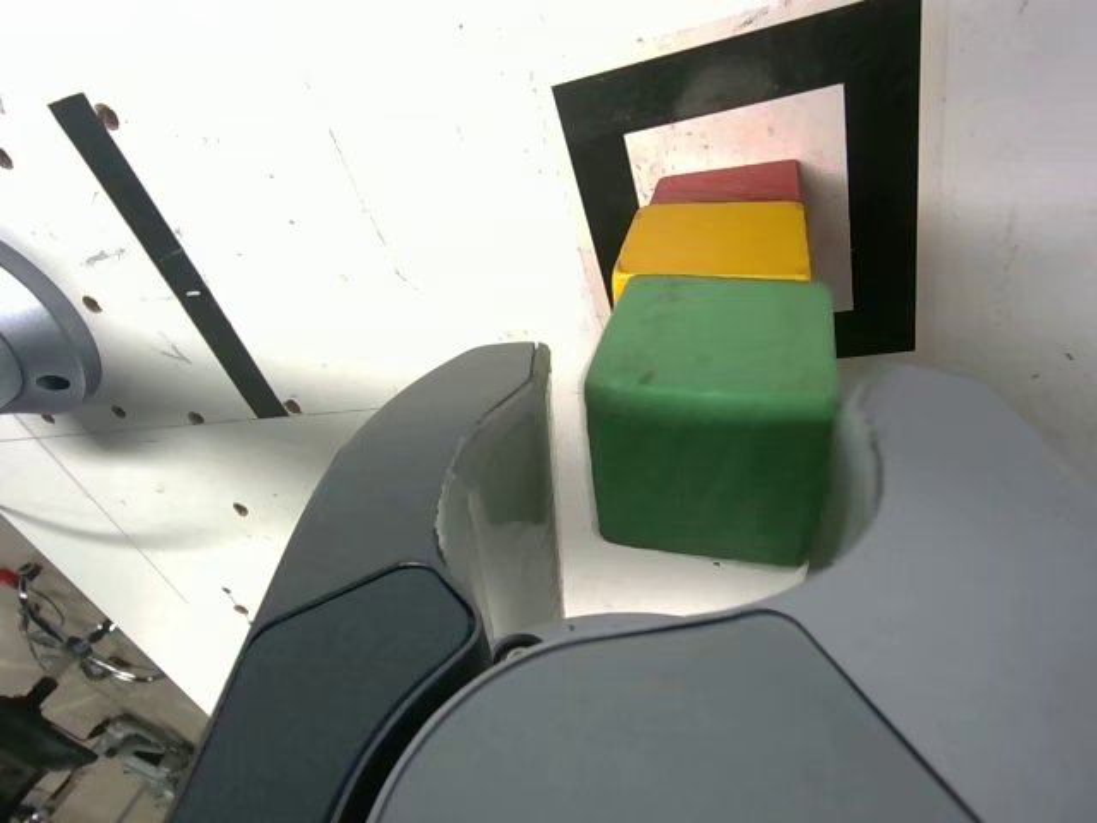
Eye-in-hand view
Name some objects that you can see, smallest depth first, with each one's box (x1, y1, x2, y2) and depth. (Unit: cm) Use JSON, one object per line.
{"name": "green block", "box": [584, 276, 840, 566], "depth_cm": 10.8}
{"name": "yellow block", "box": [612, 202, 811, 300], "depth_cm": 15.0}
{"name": "red block", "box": [650, 159, 800, 204], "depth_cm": 18.4}

